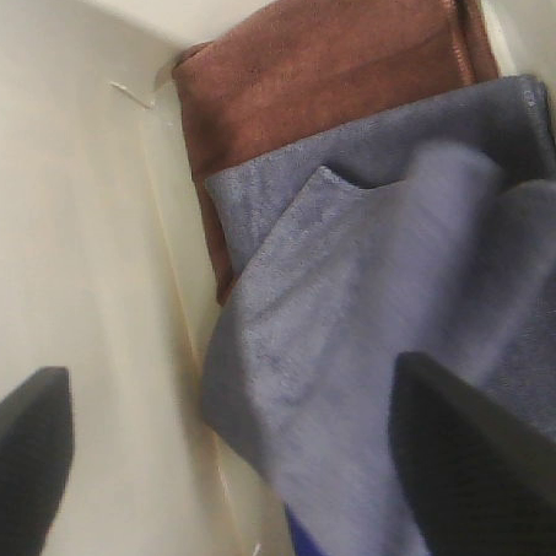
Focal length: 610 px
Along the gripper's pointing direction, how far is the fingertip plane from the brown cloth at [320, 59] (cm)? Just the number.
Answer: 24.9
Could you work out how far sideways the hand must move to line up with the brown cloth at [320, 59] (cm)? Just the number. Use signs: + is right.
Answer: 5.9
